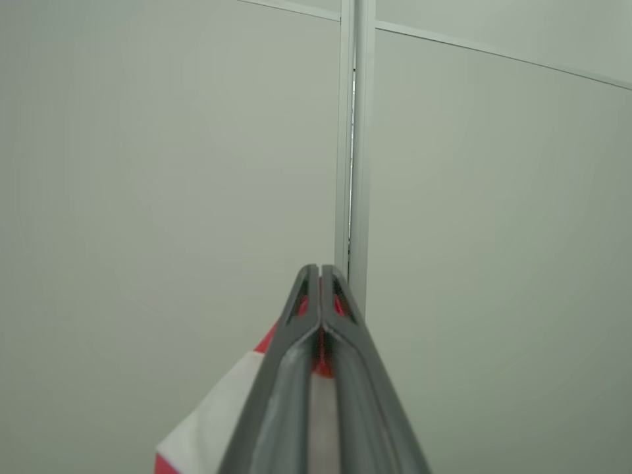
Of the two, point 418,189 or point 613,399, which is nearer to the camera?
point 418,189

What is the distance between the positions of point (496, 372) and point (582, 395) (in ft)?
1.00

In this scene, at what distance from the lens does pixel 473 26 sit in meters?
0.73

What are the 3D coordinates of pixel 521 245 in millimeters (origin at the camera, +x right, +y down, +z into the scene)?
(492, 20, 758)

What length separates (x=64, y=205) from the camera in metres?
0.54

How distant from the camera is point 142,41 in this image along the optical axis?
577 mm

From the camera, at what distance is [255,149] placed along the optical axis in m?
0.62

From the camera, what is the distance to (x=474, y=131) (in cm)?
72.7

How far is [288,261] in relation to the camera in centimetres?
63.3

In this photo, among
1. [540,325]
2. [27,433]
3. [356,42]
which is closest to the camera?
[27,433]

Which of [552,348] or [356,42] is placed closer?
[356,42]

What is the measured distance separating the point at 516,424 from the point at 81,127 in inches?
43.86

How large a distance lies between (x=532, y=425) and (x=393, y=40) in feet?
3.17

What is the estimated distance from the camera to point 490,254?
29.03 inches

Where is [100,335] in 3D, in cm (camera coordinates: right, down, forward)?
(-36.9, 16.9, 55.0)

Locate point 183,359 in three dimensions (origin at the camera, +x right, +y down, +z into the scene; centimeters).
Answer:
(-24.0, 22.3, 58.1)

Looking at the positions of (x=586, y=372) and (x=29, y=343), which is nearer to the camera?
(x=29, y=343)

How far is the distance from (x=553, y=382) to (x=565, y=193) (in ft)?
1.58

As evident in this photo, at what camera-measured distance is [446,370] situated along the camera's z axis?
70.5 cm

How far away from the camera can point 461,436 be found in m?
0.71

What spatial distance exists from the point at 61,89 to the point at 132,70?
117 millimetres

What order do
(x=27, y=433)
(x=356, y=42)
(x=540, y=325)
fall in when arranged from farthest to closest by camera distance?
1. (x=540, y=325)
2. (x=356, y=42)
3. (x=27, y=433)

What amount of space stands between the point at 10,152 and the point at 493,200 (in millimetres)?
932
